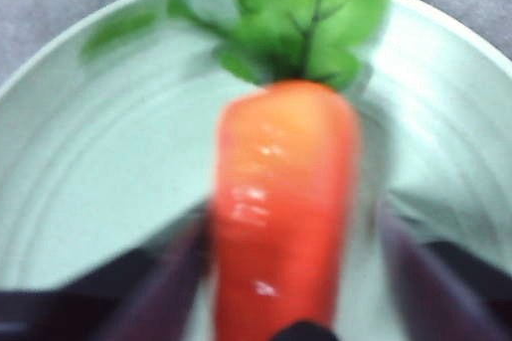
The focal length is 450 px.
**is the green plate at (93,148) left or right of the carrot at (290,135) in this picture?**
Left.

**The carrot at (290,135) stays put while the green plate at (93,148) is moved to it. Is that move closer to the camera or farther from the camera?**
Closer.

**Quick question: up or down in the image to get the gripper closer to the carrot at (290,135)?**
Up.

